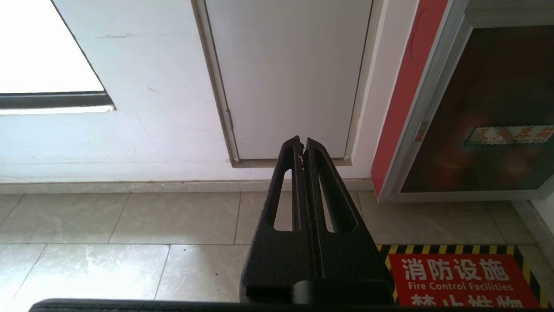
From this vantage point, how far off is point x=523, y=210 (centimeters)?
128.0 centimeters.
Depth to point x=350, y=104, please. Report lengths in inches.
44.1 inches.
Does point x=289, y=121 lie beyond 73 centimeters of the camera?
Yes.
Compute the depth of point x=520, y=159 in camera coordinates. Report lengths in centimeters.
101.9 centimeters.
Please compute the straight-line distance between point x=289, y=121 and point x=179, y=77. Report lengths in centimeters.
46.2 centimeters.
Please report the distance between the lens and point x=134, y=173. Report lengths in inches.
55.8 inches.
